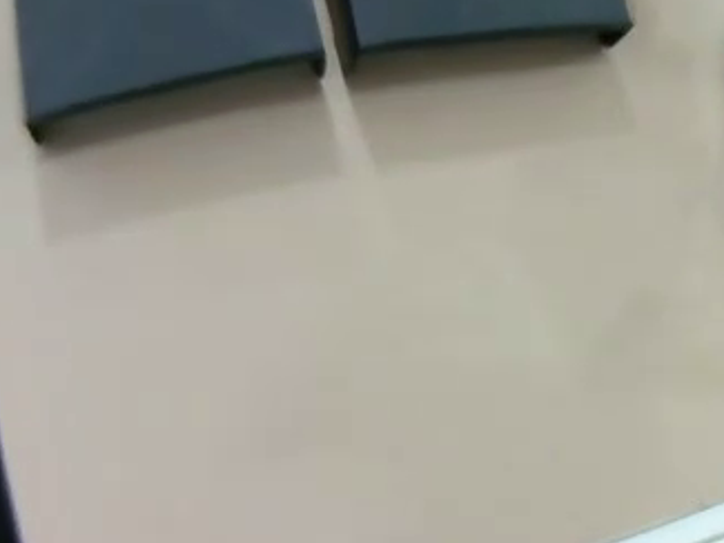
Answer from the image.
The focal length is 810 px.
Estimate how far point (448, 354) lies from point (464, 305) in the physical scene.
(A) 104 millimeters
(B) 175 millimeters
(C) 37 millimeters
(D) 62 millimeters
(C)
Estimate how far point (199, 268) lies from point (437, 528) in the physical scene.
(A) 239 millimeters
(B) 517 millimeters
(A)
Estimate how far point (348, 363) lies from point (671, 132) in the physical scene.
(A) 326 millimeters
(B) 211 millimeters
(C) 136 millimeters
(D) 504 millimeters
(A)
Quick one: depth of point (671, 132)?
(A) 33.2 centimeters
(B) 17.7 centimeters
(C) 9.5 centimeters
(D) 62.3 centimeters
(D)
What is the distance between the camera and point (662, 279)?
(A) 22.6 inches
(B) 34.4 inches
(A)
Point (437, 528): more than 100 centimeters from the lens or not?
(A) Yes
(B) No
(B)
